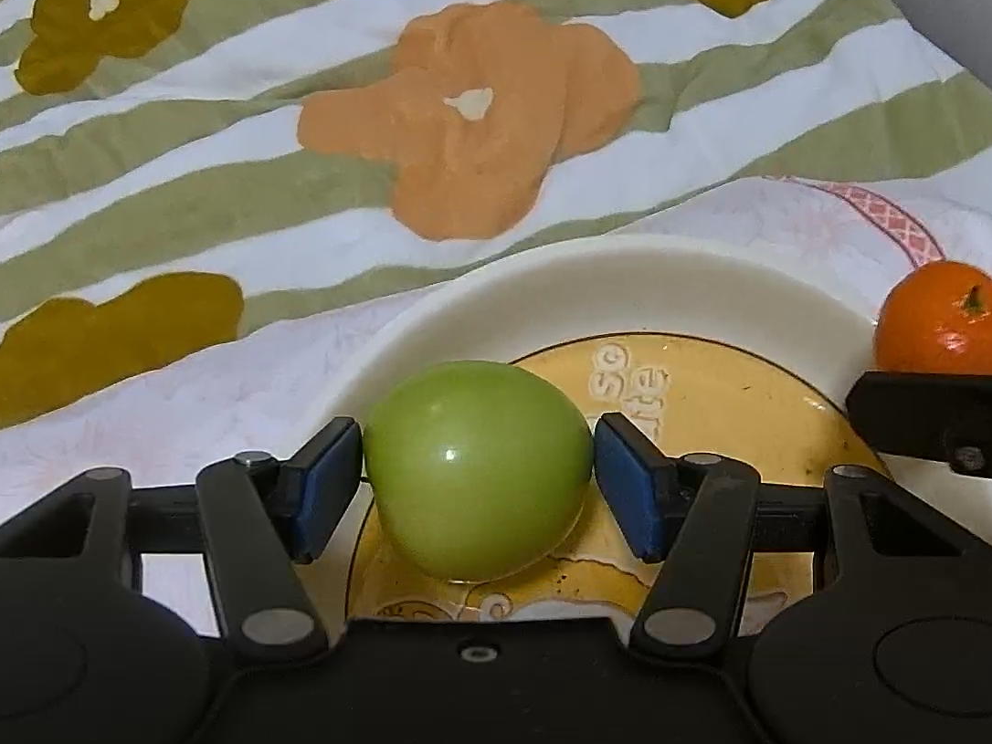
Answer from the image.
[request] Depth estimate for the green apple located at (479, 456), please. No need to be exact.
[reply] It's about 0.13 meters away.
[request] Give me the depth of the small orange located at (945, 320). No need to be exact.
[reply] It's about 0.11 meters away.
[request] teleop here, will the green apple located at (479, 456) fit between the pads at 0.1 meters open? Answer yes or no.
[reply] Yes
